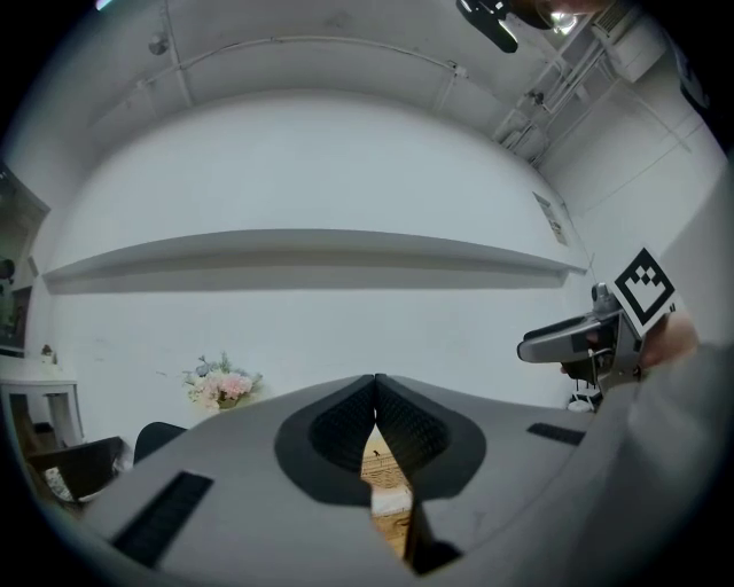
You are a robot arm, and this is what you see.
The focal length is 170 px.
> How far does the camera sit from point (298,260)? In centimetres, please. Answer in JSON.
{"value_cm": 66.3}
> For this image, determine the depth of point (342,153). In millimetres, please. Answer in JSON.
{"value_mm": 668}
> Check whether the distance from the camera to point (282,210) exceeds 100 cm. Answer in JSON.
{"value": false}
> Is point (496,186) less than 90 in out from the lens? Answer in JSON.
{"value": true}
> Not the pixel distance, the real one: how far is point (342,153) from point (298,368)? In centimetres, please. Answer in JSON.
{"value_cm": 92.5}
